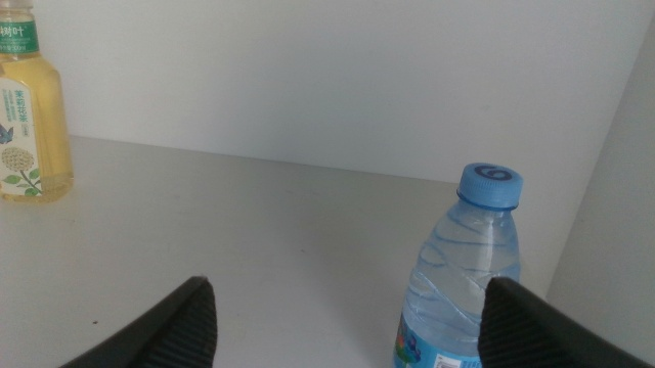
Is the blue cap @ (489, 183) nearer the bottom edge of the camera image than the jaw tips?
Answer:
No.
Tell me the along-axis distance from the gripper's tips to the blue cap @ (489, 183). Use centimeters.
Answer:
That'd be 11.9 centimeters.
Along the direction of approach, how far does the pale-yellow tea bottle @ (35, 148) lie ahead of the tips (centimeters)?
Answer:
Something like 33.7 centimeters.
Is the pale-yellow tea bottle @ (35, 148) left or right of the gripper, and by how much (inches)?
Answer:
11.5 inches to the left, approximately.
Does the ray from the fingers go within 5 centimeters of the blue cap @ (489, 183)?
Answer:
No
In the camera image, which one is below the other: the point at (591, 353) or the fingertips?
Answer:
In the camera image, the point at (591, 353) is below the fingertips.
